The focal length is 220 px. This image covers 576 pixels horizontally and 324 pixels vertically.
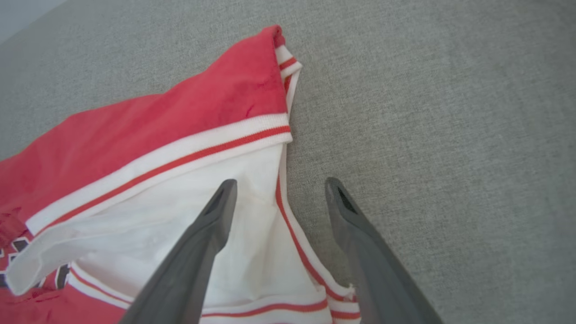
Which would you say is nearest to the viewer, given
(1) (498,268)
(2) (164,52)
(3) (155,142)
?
(1) (498,268)

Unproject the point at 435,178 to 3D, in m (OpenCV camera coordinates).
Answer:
(0.076, 0.000, 0.112)

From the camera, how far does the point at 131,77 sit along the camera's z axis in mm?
170

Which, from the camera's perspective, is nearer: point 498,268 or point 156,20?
point 498,268

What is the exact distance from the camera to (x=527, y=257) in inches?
3.92

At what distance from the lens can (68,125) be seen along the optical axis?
0.158 m

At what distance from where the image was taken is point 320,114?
0.130m

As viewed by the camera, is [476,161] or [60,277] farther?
[60,277]

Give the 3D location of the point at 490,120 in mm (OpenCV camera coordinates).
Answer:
(105, -30, 111)

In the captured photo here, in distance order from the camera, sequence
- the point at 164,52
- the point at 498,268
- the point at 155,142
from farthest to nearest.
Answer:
the point at 164,52 → the point at 155,142 → the point at 498,268

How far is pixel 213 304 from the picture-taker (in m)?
0.108

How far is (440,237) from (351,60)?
11.0 centimetres

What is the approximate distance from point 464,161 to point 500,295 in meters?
0.067

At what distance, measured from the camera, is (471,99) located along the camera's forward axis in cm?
11.4

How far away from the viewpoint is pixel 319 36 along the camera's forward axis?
0.453 feet

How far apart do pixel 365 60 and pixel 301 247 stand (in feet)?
0.370

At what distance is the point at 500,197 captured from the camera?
0.105m

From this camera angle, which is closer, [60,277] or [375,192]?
[375,192]

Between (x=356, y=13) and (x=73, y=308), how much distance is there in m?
0.259

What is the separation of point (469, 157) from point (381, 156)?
0.043 meters

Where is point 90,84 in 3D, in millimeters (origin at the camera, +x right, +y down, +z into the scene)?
(-169, -81, 183)

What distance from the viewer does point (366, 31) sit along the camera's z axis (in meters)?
0.132

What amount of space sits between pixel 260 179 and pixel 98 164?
0.356 feet
